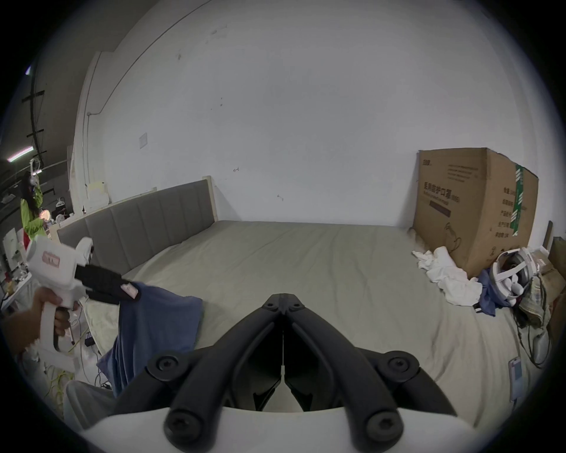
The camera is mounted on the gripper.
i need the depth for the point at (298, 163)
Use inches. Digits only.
40.5
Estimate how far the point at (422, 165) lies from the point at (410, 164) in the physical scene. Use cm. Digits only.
8.5
